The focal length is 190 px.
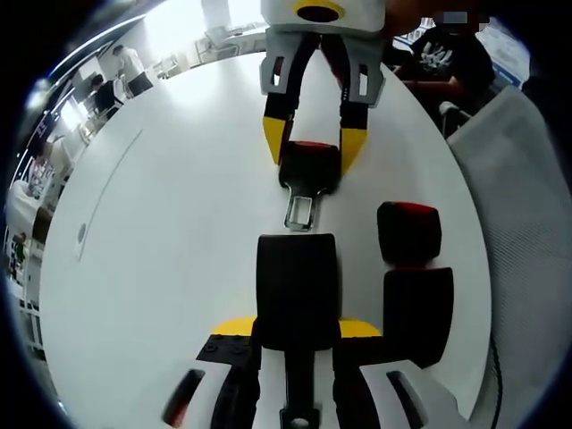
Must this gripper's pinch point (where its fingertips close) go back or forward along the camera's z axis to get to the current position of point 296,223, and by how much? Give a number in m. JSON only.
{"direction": "forward", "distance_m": 0.033}

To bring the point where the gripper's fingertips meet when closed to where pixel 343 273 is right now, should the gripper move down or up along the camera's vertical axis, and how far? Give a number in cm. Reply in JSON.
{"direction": "up", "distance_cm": 2.4}

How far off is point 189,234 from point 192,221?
0.014 metres

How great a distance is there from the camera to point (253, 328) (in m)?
0.090

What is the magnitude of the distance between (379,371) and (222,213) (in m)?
0.163

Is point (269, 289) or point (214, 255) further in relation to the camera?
point (214, 255)

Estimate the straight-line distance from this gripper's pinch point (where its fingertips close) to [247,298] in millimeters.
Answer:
44

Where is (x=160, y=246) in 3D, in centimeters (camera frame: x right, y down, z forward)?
(-13.4, 1.7, 15.2)

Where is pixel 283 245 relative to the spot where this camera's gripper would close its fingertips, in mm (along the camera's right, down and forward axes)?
(-11, -48, 1)

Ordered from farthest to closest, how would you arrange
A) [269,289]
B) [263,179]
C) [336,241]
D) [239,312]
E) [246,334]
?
1. [263,179]
2. [336,241]
3. [239,312]
4. [269,289]
5. [246,334]

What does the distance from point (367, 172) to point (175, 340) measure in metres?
0.241

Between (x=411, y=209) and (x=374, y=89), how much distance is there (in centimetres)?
9.9

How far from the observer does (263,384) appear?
0.340 ft

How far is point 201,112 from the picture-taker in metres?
0.246

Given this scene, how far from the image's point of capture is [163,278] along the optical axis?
0.139 meters

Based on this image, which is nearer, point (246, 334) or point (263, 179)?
point (246, 334)

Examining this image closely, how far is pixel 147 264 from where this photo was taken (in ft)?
0.473

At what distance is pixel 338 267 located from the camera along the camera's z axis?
0.140 meters

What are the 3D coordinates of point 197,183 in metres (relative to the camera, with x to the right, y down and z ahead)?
(-0.105, -0.049, 0.179)

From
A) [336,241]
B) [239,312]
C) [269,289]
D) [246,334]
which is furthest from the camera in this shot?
[336,241]

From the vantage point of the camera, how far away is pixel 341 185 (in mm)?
170

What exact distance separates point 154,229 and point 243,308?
130 mm

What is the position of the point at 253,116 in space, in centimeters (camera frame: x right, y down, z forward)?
(-5.9, -15.5, 22.4)

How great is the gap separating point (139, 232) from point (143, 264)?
0.130 ft

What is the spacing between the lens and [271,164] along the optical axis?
0.603ft

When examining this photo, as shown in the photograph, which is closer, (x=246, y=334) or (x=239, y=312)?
(x=246, y=334)

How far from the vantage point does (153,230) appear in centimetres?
16.0
